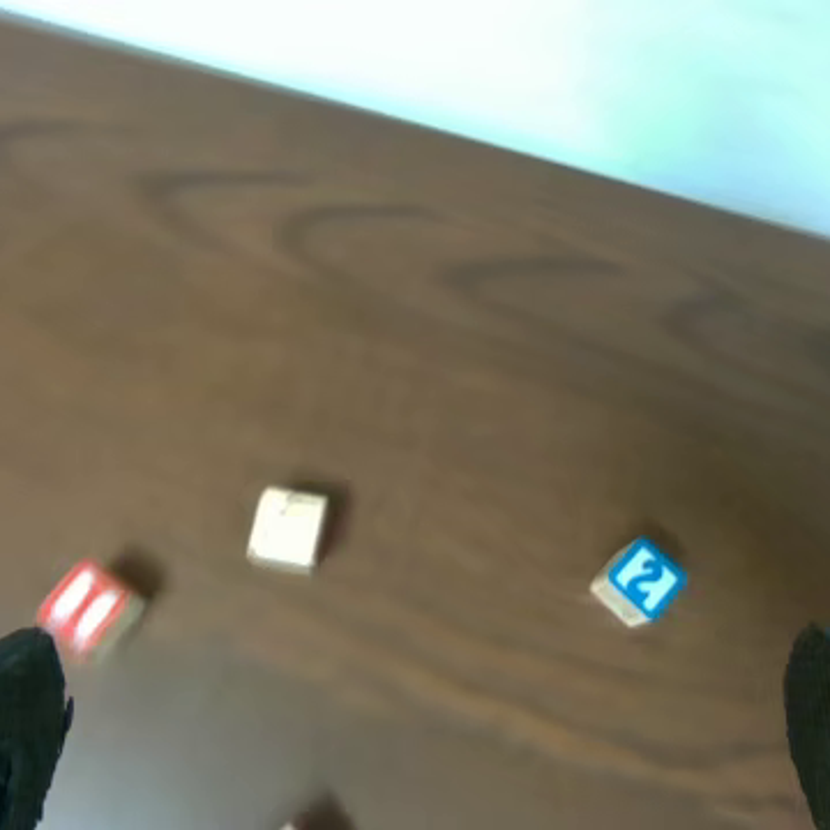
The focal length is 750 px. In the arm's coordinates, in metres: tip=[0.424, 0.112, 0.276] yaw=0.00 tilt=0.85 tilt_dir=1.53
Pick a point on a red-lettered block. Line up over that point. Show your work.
Red-lettered block: at (88, 614)
Where the gripper would land: (386, 732)
Error right in the image ≈ -0.136 m
Error up in the image ≈ 0.048 m
Image right, in the arm's axes = (cos(yaw), sin(yaw)) = (cos(0.00), sin(0.00)) = (1.000, 0.000)
Image up, in the arm's axes = (-sin(yaw), cos(yaw)) = (0.000, 1.000)
Move = error right * image right + error up * image up = -0.136 * (1.000, 0.000) + 0.048 * (0.000, 1.000) = (-0.136, 0.048) m
New position = tip + move = (0.424, 0.112) + (-0.136, 0.048) = (0.288, 0.160) m
Length of the move = sqrt((-0.136)^2 + 0.048^2) = 0.144 m
Lined up to begin with (within 0.02 m)? 0.144 >= 0.02, so no
